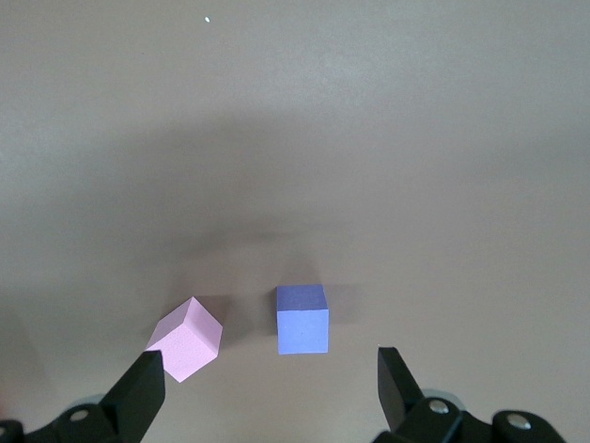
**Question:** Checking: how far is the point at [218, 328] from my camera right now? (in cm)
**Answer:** 46.8

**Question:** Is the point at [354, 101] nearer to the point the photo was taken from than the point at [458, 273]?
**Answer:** Yes

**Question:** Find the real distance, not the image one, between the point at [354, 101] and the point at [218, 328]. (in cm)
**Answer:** 32.4

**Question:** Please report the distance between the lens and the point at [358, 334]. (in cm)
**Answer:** 49.9

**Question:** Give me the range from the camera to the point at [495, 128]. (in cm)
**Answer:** 42.0

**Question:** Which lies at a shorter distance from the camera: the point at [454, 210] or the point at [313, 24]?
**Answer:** point at [313, 24]

